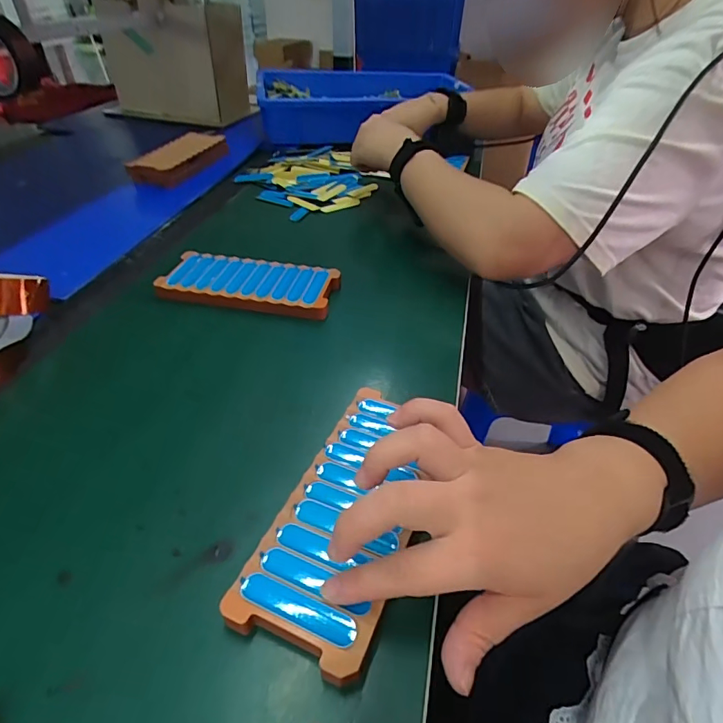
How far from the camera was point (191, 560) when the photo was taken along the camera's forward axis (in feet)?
0.844

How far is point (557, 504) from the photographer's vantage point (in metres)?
0.221

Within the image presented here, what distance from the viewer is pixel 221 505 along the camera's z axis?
0.286 metres

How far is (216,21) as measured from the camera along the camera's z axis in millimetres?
1074

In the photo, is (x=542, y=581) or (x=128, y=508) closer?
(x=542, y=581)

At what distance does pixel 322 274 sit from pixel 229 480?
24.5cm

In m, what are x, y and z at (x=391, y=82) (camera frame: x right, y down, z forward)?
(0.074, -0.687, 1.122)

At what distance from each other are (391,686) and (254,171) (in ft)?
2.282

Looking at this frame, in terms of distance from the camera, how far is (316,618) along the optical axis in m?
0.224

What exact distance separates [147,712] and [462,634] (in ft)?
0.485

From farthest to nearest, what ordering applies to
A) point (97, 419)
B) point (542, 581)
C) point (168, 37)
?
1. point (168, 37)
2. point (97, 419)
3. point (542, 581)

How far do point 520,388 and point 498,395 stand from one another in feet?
0.129

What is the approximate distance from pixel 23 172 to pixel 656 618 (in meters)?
1.117

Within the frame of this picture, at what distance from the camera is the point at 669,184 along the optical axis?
0.427 meters

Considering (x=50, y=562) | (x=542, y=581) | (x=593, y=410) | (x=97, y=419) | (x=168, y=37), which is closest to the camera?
(x=542, y=581)

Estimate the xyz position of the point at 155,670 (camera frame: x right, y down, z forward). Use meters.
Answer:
(-0.098, 0.147, 0.216)

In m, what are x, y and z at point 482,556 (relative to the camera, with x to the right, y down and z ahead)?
(0.055, 0.089, 0.207)

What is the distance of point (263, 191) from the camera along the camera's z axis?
2.174 feet

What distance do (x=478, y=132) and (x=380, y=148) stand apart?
340mm

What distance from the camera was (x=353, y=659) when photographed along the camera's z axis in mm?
209

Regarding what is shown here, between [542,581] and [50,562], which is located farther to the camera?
[50,562]

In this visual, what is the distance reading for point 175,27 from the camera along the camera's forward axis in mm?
870

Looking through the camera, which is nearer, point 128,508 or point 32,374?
point 128,508
